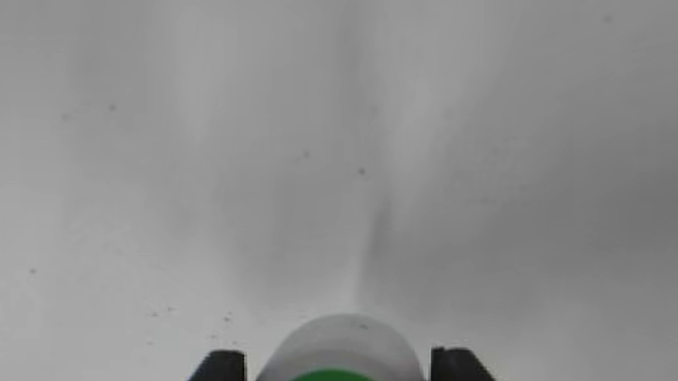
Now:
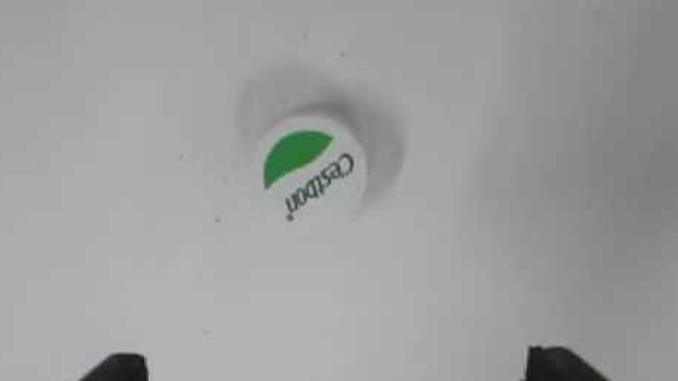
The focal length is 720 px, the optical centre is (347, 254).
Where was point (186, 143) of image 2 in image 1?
[142, 285]
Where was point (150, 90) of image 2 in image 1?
[88, 217]
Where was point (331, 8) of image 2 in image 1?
[336, 95]
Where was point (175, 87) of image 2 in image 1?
[122, 212]
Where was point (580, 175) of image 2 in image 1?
out of view
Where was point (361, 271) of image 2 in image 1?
out of view
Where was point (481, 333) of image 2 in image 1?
out of view
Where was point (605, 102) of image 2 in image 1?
out of view
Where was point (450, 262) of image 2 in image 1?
out of view
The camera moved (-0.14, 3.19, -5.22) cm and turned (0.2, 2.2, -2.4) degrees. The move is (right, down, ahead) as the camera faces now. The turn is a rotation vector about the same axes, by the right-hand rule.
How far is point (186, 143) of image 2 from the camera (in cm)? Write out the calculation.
Match in image 1: (142, 285)
Lens distortion: small
Corrected for the turn = (142, 285) rotated by (-0.2, -2.2, 2.4) degrees = (111, 279)
Parallax in y = 279 - 143 = 136 px
Pixels from centre = 279 - 254 = 25 px
Depth = (focal length * move down - pixels from centre * move ahead) / parallax = (720 * 3.19 - 25 * (-5.22)) / 136 = (2296.8 - (-130.5)) / 136 = 2427.3 / 136 = 17.8 cm
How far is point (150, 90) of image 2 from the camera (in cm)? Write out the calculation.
Match in image 1: (88, 217)
Lens distortion: small
Corrected for the turn = (88, 217) rotated by (-0.2, -2.2, 2.4) degrees = (58, 207)
Parallax in y = 207 - 90 = 117 px
Pixels from centre = 207 - 254 = -47 px
Depth = (focal length * move down - pixels from centre * move ahead) / parallax = (720 * 3.19 - (-47) * (-5.22)) / 117 = (2296.8 - 245.34) / 117 = 2051.46 / 117 = 17.5 cm
